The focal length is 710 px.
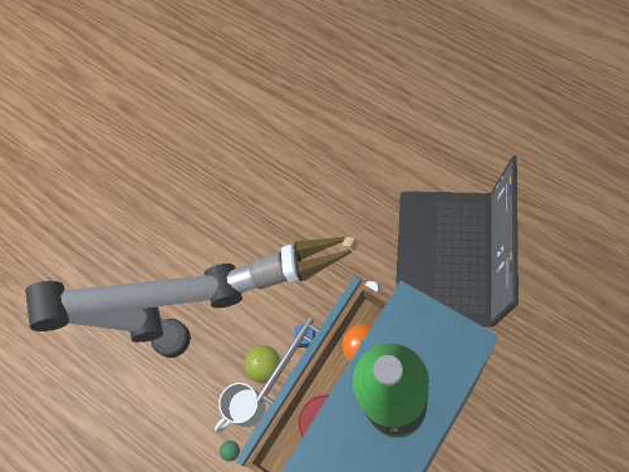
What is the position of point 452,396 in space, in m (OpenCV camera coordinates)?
(0.201, 0.232, 1.019)

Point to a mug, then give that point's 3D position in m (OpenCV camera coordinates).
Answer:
(240, 407), at (-0.162, 0.376, 1.544)

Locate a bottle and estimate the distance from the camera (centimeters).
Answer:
(392, 389), 75.6 centimeters

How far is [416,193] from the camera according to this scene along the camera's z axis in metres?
1.657

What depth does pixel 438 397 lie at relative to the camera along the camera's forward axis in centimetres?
102.1

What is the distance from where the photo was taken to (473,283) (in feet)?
5.123

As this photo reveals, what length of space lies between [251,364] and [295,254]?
0.280 meters

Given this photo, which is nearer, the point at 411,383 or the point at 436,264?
the point at 411,383

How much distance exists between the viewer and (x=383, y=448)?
100.6cm

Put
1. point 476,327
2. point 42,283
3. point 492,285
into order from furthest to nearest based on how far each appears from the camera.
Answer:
point 492,285, point 42,283, point 476,327

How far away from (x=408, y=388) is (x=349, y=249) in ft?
2.009

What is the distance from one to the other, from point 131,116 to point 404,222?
0.777 meters

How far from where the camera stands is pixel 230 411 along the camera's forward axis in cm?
154.4

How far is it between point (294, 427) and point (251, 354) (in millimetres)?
408

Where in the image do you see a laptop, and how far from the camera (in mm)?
(463,247), 1594 mm

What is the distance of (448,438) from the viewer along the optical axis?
4.807 feet

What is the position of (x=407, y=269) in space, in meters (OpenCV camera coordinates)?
(0.211, 0.075, 1.595)

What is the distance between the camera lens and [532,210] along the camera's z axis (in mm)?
1616

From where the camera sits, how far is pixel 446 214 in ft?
5.340

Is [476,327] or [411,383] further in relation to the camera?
[476,327]
